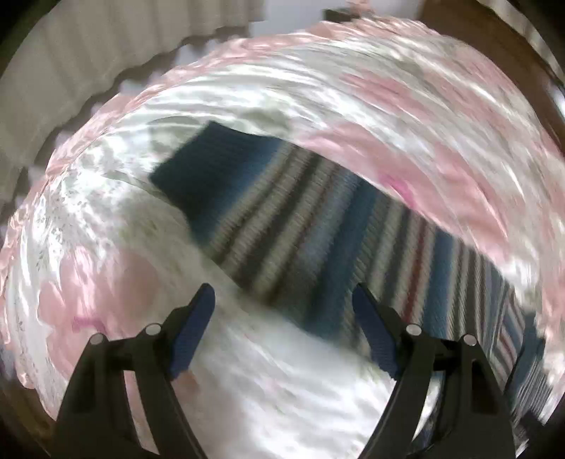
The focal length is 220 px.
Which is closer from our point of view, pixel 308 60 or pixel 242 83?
pixel 242 83

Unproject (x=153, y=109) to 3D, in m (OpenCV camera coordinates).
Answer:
(-0.165, -0.155, 0.206)

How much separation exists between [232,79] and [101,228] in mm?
243

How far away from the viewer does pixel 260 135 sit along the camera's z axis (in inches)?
8.01

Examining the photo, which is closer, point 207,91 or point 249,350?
point 249,350

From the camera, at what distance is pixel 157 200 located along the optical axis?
166 mm

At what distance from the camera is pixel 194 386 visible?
11.8 cm

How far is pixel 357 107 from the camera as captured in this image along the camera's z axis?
247 mm

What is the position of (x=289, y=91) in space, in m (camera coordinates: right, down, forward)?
(0.007, -0.180, 0.236)

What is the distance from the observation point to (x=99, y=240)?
143 mm

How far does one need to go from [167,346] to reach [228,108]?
23.7 cm

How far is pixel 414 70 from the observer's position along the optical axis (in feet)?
1.140

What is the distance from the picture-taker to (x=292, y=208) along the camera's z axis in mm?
178

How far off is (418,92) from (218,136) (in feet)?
1.321

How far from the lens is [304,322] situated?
149mm

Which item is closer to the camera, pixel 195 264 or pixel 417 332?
pixel 417 332

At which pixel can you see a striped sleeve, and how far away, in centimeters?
[283, 226], 17.1 centimeters

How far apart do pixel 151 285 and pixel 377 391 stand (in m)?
0.201
